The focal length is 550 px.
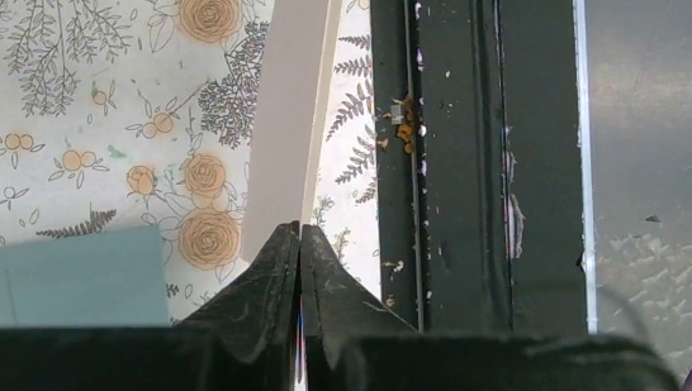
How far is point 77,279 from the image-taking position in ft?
1.060

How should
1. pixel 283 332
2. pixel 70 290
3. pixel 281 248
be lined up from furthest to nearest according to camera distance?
pixel 70 290 → pixel 281 248 → pixel 283 332

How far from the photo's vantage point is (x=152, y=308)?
1.075ft

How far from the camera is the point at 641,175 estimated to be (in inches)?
16.43

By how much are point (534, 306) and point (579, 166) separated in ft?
0.349

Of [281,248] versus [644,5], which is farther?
[644,5]

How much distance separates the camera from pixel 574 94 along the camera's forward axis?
1.316ft

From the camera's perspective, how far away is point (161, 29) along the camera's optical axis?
13.22 inches

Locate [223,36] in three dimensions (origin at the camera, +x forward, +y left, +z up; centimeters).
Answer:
(34.5, 8.0, 10.4)

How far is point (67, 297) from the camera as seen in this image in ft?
1.050

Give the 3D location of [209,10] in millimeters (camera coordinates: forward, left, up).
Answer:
(342, 88, 120)

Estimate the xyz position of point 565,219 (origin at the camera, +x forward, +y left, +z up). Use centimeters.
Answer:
(40.4, -15.7, -1.7)

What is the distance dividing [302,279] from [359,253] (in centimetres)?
27.2

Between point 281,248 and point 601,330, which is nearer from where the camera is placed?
point 281,248

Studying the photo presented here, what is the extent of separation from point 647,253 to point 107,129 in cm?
39.3

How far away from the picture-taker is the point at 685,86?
0.423 m

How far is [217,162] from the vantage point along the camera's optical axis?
0.348m

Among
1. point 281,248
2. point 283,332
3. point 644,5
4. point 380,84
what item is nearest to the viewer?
point 283,332

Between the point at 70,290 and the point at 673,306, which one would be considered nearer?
the point at 70,290

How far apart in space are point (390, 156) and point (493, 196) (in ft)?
0.255

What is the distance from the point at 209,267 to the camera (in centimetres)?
35.0

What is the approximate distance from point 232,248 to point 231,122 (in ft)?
0.271

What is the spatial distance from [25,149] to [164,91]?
9.1cm
